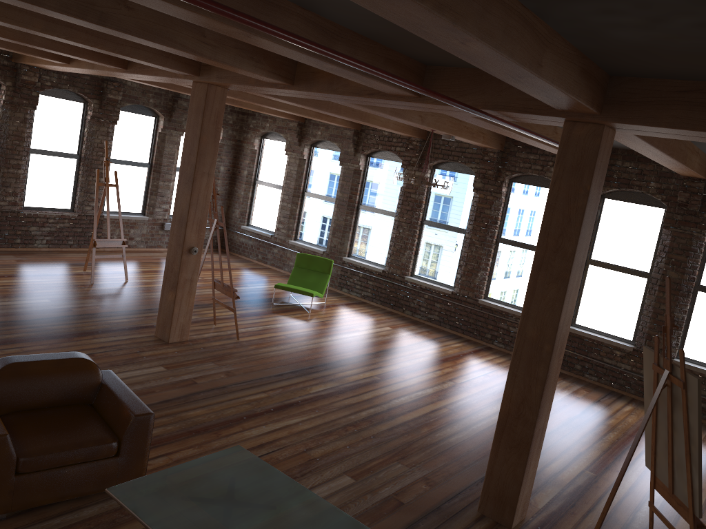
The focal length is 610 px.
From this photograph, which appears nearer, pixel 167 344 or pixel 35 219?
pixel 167 344

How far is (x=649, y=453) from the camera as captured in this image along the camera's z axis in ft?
15.1

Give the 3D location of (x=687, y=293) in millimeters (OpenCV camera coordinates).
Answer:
(4494, 774, 8217)

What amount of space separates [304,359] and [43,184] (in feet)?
20.4

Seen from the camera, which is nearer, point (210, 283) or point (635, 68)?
point (635, 68)

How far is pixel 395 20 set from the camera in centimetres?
259

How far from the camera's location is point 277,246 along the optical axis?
12.9 meters

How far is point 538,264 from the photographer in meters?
4.52

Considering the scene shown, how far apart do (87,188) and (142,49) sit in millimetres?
5741

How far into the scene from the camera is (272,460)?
4996 millimetres

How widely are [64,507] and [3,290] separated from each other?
5.14 metres

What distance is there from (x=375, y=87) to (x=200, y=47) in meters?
1.48

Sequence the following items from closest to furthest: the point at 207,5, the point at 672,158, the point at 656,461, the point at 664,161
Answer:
the point at 207,5 < the point at 656,461 < the point at 672,158 < the point at 664,161

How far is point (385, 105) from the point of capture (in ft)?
18.7

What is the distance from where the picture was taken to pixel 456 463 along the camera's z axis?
556 centimetres

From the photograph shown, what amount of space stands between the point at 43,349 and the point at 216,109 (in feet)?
10.5

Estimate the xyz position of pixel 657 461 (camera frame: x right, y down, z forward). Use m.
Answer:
(2.24, 1.65, 4.49)

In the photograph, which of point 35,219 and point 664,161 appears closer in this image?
point 664,161

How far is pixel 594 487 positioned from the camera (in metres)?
5.59

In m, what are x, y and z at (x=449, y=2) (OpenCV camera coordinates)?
(0.38, -0.93, 2.43)

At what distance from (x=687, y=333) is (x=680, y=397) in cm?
484

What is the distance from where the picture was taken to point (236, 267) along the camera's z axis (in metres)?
12.4

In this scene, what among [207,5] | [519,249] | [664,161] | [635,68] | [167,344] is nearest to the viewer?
[207,5]
